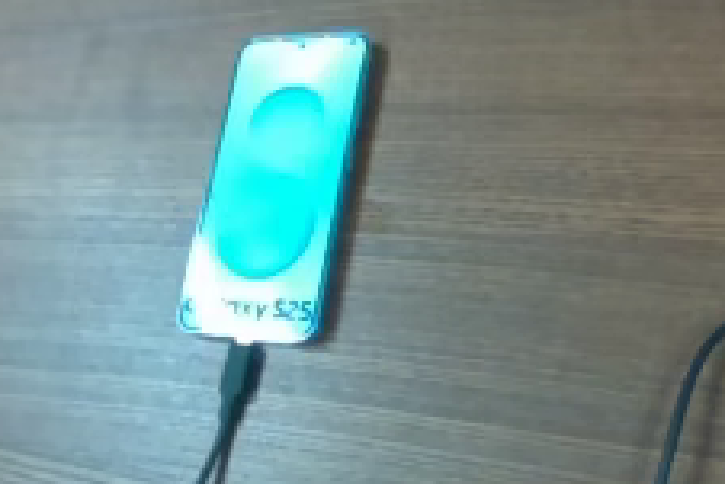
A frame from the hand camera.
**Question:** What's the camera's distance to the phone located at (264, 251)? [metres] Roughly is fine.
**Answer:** 0.46 m

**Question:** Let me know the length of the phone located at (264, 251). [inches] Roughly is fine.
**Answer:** 6 in

